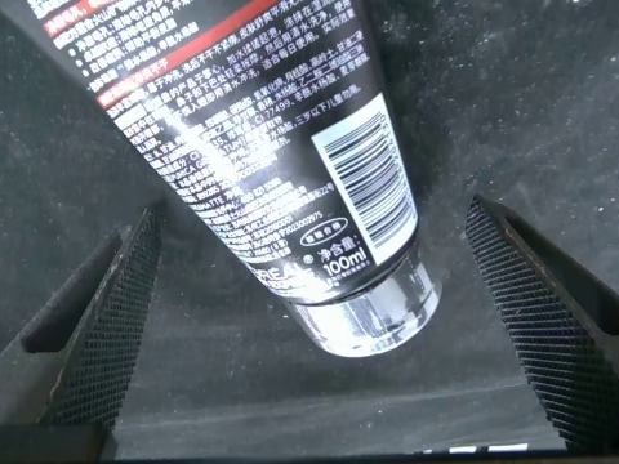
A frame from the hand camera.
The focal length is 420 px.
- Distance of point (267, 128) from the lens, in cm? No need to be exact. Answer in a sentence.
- The range from the camera to point (267, 128) is 9cm.
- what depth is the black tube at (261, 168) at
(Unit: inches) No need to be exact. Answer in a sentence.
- The estimated depth of the black tube at (261, 168) from the camera is 4in.
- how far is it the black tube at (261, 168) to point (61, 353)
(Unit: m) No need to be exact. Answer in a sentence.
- The distance separating the black tube at (261, 168) and point (61, 353) is roughly 0.05m.
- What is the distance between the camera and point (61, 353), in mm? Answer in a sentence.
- The distance between the lens and point (61, 353) is 71mm.
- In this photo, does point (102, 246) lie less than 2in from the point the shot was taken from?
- no
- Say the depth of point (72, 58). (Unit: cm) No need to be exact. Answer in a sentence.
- Seen from the camera, point (72, 58) lies at a depth of 8cm.
